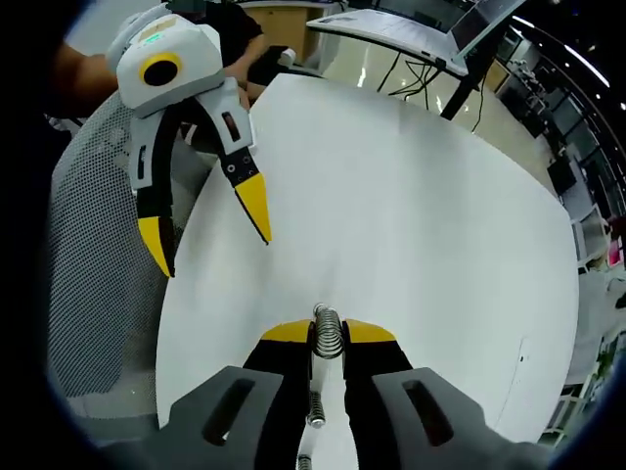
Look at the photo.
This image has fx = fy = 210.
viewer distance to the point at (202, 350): 6.6 inches
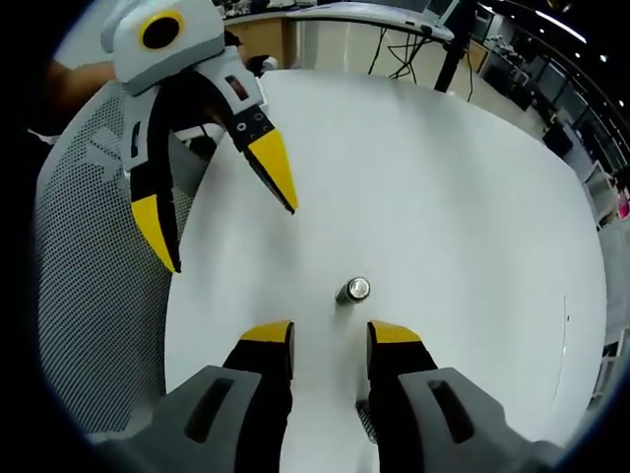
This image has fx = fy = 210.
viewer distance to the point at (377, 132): 9.8 inches
